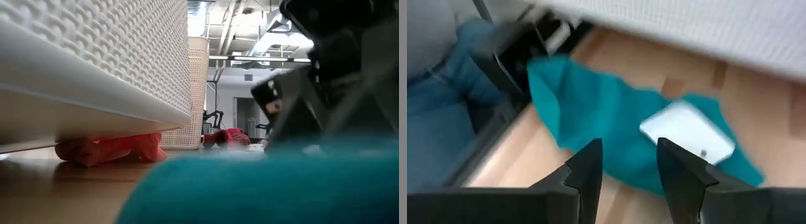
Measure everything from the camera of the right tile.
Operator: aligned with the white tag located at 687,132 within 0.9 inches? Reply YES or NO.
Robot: NO
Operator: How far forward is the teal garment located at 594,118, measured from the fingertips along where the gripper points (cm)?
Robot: 3.3 centimetres
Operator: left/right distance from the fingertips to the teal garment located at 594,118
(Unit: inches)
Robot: left 0.8 inches
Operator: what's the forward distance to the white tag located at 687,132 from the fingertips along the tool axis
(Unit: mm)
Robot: 13 millimetres
